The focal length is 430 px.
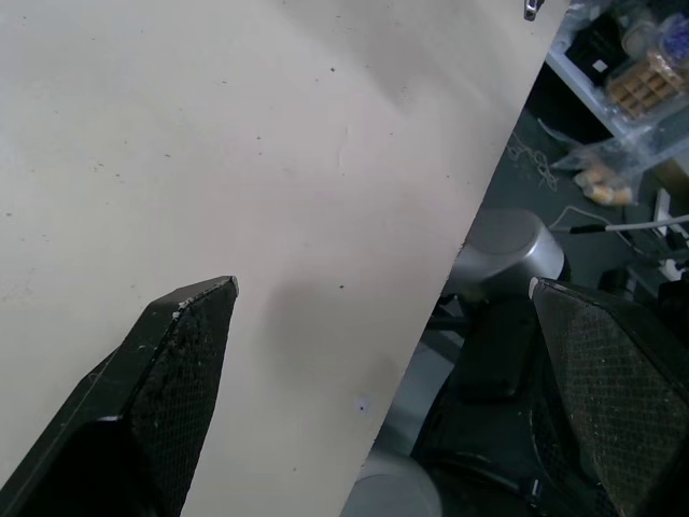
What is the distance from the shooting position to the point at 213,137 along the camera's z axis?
13.6cm

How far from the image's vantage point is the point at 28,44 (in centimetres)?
12.0

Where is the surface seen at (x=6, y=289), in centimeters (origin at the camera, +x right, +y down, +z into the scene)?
(-8.0, 0.7, 9.9)

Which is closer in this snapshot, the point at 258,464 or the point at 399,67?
the point at 258,464

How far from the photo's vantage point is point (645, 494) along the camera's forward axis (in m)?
0.062

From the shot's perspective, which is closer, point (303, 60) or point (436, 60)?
point (303, 60)

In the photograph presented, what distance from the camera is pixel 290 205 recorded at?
141 millimetres

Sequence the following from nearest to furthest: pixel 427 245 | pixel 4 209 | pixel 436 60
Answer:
pixel 4 209 < pixel 427 245 < pixel 436 60

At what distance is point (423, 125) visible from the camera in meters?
0.184

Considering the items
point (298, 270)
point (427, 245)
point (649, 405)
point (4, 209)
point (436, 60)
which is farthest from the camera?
point (436, 60)

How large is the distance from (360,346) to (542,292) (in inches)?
2.36

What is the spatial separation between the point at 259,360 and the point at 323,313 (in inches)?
0.98

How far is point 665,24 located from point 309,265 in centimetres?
132.0

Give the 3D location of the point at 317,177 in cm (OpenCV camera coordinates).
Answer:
(-1.0, -2.9, 15.0)

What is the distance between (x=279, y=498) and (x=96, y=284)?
0.072 m

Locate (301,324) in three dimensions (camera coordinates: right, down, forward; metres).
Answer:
(-0.013, 0.020, 0.129)

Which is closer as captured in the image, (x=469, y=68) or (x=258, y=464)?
(x=258, y=464)

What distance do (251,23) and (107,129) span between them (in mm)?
73

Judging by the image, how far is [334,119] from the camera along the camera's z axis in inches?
6.39

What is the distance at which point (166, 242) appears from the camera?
0.388 ft

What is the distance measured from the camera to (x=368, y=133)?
0.168 meters

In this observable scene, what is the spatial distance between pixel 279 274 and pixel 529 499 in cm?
21.2

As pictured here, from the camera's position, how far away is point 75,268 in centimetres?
10.7
